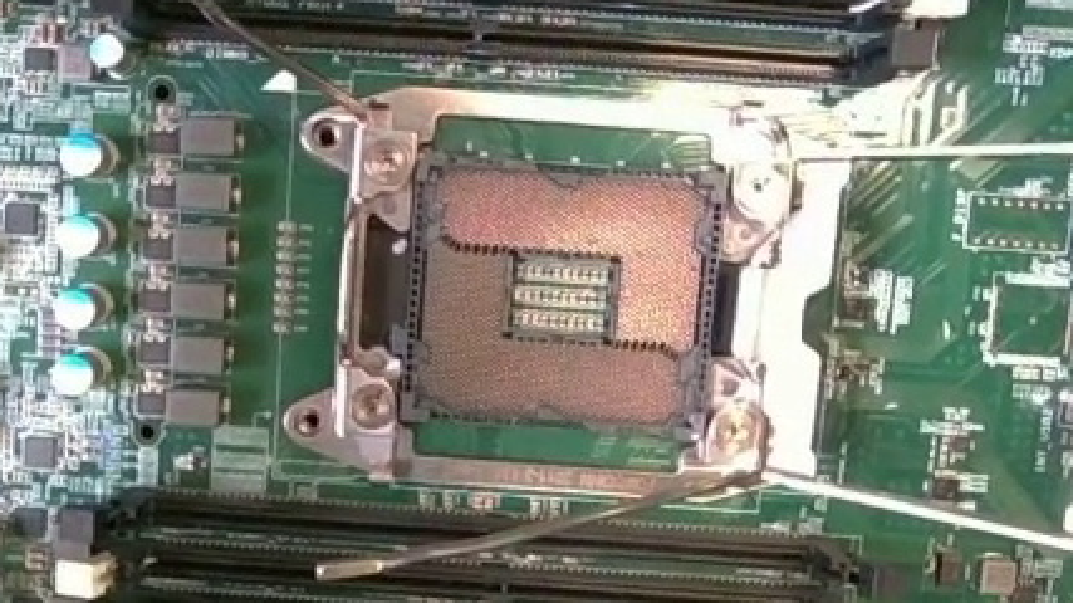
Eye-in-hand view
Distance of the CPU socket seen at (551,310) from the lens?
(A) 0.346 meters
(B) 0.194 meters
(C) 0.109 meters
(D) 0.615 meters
(B)
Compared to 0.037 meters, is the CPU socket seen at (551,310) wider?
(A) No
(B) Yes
(B)
